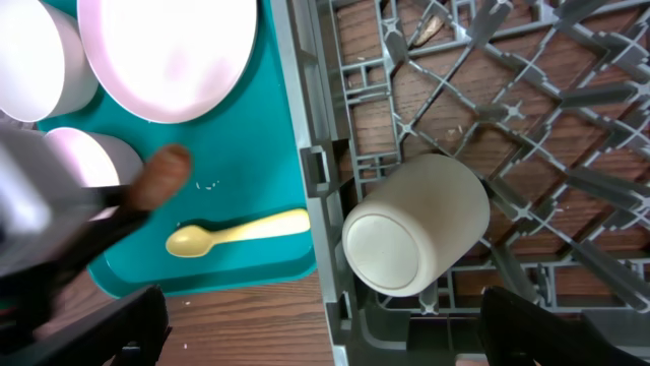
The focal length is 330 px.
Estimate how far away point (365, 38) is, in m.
0.26
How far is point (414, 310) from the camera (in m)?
0.27
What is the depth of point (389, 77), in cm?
25.2
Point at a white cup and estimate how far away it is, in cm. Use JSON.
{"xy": [416, 224], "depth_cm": 16.3}
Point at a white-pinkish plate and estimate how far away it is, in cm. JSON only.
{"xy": [168, 47], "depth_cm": 30.9}
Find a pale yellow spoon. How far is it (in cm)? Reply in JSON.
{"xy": [193, 240], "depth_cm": 33.1}
